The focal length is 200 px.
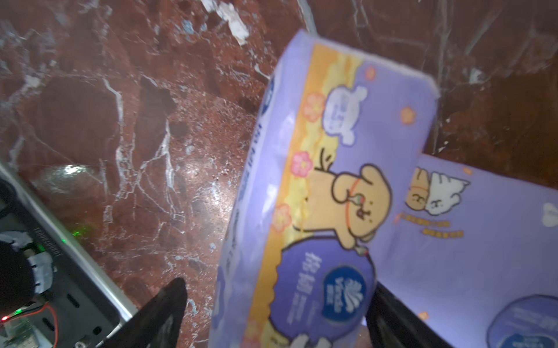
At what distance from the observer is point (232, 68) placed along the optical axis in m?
0.156

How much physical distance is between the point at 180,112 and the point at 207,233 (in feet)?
0.331

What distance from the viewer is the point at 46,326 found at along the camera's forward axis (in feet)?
0.621

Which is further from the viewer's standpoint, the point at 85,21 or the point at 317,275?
the point at 85,21

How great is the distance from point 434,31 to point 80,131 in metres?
0.296

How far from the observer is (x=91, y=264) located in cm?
19.2

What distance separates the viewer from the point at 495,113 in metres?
0.144

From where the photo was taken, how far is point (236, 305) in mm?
70

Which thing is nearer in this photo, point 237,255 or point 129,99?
point 237,255

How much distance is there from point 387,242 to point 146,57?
0.669ft

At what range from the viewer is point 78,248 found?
0.191m

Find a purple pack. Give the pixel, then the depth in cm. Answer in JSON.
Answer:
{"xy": [317, 196], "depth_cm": 6.1}

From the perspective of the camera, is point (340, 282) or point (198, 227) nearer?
point (340, 282)

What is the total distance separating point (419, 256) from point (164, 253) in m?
0.198

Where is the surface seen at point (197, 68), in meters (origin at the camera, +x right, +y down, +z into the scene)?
(-0.061, -0.081, 0.158)

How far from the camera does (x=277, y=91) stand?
61 mm

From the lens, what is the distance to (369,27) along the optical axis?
0.471 feet

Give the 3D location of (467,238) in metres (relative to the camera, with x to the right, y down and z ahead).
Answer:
(0.099, 0.030, 0.100)
